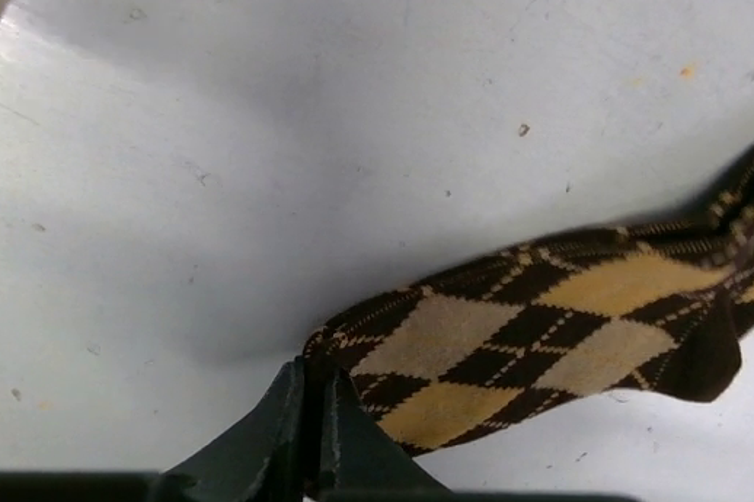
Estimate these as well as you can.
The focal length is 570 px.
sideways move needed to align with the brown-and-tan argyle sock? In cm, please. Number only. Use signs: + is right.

+6.6

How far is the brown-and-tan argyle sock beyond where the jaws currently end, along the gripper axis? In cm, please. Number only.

2.6

